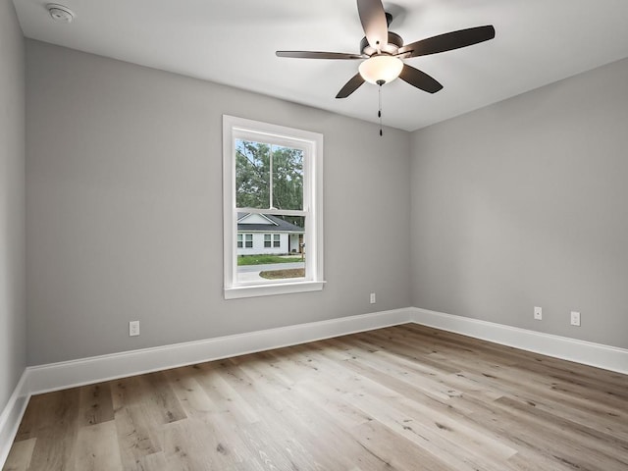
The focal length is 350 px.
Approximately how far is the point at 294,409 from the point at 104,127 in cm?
264

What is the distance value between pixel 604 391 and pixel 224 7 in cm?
380

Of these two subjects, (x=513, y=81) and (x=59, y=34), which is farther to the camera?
(x=513, y=81)

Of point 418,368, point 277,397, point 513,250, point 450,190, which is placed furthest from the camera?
point 450,190

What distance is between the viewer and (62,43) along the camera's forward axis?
270cm

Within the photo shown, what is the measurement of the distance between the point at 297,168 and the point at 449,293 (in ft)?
7.95

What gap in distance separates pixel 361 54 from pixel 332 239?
2108 millimetres

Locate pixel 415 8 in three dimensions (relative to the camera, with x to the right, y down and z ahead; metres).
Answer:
(0.66, -1.48, 2.31)

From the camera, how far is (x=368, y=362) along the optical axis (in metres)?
3.26

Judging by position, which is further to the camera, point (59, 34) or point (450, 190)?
point (450, 190)

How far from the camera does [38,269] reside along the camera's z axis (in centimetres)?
263

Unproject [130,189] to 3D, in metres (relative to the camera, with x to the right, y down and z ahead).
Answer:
(-1.55, -0.38, 2.98)

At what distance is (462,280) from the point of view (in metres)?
4.26

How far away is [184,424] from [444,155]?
13.2ft

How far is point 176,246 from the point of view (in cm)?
318

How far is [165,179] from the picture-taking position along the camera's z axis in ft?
10.3

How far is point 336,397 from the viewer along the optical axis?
8.29ft

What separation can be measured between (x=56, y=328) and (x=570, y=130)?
15.5ft

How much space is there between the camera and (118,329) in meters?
2.91

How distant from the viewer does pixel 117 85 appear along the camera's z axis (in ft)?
9.66

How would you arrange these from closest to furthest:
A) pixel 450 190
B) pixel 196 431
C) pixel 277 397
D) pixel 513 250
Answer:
pixel 196 431, pixel 277 397, pixel 513 250, pixel 450 190

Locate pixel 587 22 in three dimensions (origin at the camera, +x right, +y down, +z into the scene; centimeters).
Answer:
(190, -148, 246)

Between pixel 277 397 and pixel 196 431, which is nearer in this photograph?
pixel 196 431
